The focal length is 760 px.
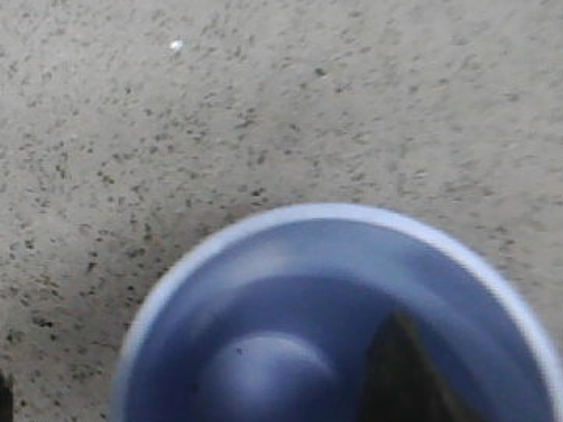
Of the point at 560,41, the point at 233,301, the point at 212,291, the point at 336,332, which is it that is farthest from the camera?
the point at 560,41

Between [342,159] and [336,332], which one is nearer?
[336,332]

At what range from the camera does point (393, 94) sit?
0.263 meters

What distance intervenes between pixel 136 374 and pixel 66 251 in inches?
4.45

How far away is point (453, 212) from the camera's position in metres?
0.254

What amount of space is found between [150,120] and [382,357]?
15.5 cm

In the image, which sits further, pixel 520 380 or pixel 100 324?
pixel 100 324

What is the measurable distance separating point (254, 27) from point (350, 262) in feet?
0.421

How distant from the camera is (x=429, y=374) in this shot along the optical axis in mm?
101

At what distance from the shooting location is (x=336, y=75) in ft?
0.860

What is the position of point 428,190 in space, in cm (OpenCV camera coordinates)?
(4.7, -0.6, 25.5)

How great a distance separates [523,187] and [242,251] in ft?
0.473

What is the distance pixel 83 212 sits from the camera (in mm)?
240

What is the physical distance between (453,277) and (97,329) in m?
0.126

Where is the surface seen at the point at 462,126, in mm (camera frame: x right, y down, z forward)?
(59, -28, 262)

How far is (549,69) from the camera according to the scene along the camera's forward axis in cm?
27.2

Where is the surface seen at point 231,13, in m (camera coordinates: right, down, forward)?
(-0.017, -0.068, 0.264)

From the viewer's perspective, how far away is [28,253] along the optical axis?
23.4cm

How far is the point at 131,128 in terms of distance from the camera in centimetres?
24.9

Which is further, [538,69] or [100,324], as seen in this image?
[538,69]

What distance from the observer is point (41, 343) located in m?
0.228

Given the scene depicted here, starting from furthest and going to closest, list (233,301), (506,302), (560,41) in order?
(560,41) → (233,301) → (506,302)

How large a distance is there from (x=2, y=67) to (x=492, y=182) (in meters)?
0.166
